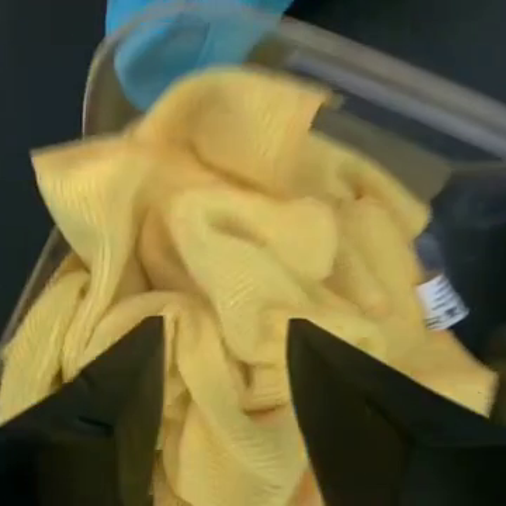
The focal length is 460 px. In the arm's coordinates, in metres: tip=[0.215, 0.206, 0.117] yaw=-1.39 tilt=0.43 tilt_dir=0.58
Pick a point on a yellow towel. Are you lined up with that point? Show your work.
Yellow towel: at (239, 229)
Spot straight below the gripper: (236, 323)
Gap right in the image ≈ 0.000 m
Gap up in the image ≈ 0.027 m
Image right, in the arm's axes = (cos(yaw), sin(yaw)) = (cos(-1.39), sin(-1.39)) = (0.180, -0.984)
Image up, in the arm's axes = (-sin(yaw), cos(yaw)) = (0.984, 0.180)
Move = gap right × image right + gap up × image up = 0.000 × (0.180, -0.984) + 0.027 × (0.984, 0.180) = (0.027, 0.005) m
Goal = tip + move = (0.215, 0.206) + (0.027, 0.005) = (0.242, 0.211) m
Length of the move = √(0.027² + 0.005²) = 0.027 m
Lined up (within 0.02 m)? 0.027 ≥ 0.02, so no
